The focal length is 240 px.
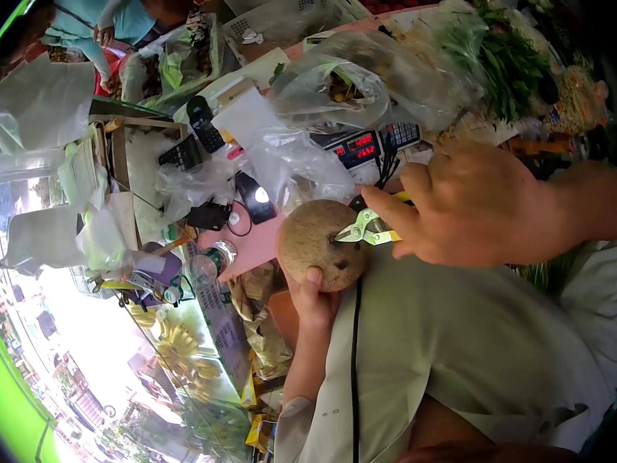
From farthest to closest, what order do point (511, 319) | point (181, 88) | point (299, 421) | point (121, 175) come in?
point (181, 88)
point (121, 175)
point (299, 421)
point (511, 319)

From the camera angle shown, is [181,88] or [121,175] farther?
[181,88]

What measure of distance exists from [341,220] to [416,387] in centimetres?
20.9

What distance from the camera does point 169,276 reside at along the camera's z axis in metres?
0.574

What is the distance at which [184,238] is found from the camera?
0.636m

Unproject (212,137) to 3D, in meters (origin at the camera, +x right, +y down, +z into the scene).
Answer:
(-0.293, -0.289, 0.648)

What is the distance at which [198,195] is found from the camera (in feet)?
1.715

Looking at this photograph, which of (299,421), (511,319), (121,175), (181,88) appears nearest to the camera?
(511,319)

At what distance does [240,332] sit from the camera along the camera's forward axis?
1574mm

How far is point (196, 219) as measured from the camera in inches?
24.38

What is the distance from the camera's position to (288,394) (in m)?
0.378

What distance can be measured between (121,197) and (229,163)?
1.150 ft

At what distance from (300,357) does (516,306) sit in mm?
331

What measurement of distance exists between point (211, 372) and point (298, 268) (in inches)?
53.18

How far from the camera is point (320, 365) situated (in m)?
0.343

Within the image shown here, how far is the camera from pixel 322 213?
0.296 metres

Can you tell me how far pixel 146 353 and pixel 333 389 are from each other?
9.379 ft

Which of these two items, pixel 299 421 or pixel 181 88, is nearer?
pixel 299 421

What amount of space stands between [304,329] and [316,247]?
14.8 cm

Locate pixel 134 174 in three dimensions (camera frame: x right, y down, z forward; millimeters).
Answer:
(-530, -175, 566)

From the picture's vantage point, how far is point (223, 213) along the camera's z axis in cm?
68.0

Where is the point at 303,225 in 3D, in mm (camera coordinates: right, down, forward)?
(-6, -8, 295)
